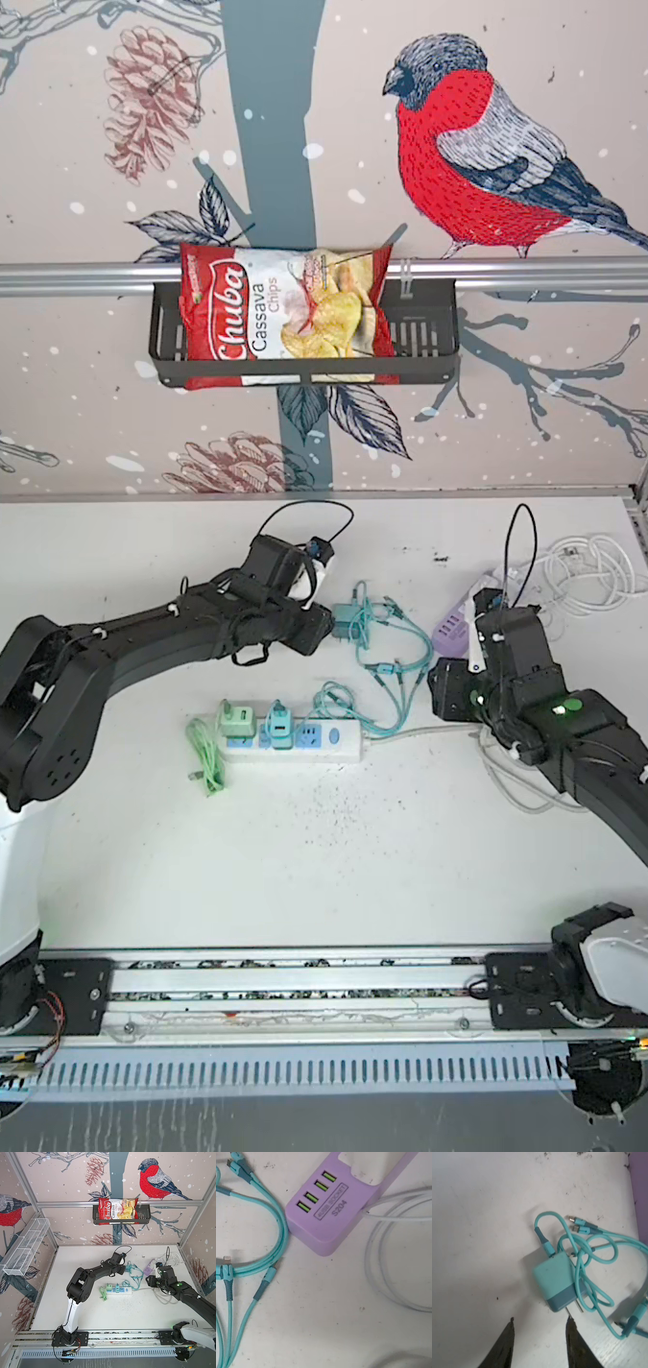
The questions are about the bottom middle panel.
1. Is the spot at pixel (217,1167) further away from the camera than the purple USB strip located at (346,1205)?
yep
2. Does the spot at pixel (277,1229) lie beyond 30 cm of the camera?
nope
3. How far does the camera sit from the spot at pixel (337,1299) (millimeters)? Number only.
226
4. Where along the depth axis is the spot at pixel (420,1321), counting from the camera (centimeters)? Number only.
22.3
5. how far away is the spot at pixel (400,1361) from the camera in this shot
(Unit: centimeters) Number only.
21.5
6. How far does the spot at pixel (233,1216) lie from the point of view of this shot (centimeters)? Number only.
24.6
